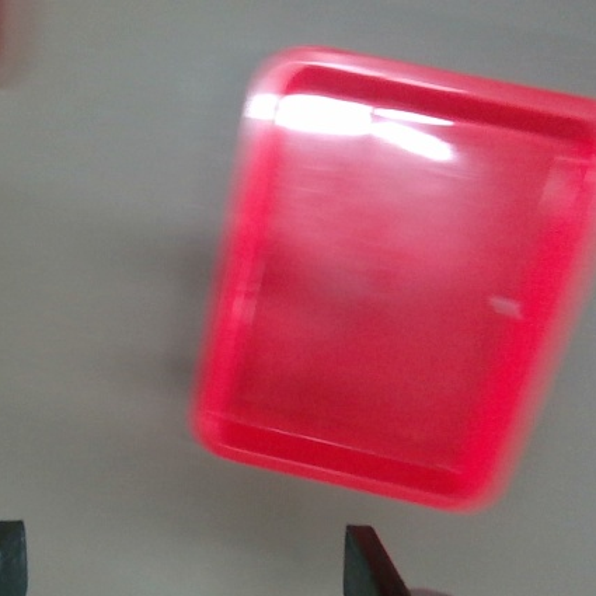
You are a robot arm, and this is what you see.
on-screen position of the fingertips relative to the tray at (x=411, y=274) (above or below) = below
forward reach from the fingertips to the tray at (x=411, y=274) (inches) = 11.4
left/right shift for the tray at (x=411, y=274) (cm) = right: 16.5
